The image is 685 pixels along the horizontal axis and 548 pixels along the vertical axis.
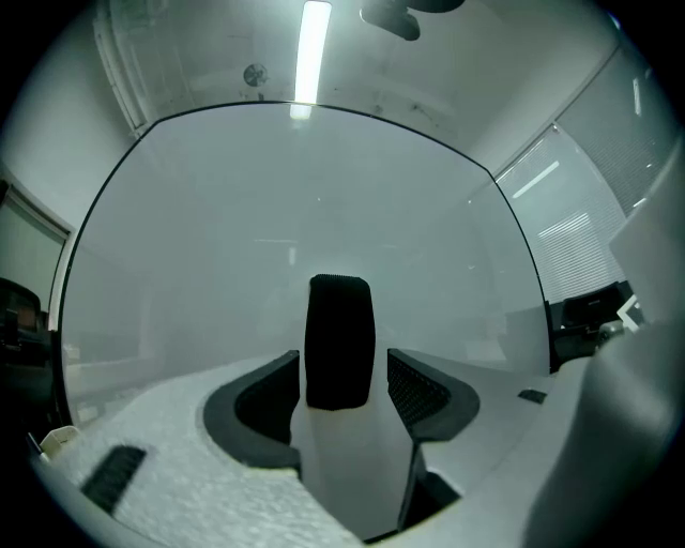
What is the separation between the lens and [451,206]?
25.7cm

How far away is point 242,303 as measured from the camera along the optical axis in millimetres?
125

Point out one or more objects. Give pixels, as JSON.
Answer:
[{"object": "dark block", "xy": [340, 344]}]

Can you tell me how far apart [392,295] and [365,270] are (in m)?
0.039

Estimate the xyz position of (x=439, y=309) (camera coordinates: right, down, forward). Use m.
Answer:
(0.115, 0.044, 0.174)

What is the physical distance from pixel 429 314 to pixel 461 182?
367mm

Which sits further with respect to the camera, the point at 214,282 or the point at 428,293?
the point at 428,293

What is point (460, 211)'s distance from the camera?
262 mm

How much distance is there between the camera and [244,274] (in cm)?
13.3

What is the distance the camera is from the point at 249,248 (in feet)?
0.466

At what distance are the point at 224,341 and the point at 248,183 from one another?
0.176 m

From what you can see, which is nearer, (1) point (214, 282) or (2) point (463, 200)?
(1) point (214, 282)

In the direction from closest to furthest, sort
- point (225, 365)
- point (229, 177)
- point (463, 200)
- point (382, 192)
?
point (225, 365), point (229, 177), point (382, 192), point (463, 200)

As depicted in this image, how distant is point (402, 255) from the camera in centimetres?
18.5

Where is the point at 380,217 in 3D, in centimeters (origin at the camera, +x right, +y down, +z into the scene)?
(4.7, -7.0, 19.5)

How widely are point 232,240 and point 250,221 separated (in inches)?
1.09

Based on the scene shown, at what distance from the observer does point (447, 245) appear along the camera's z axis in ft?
0.706

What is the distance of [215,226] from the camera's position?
13.9cm
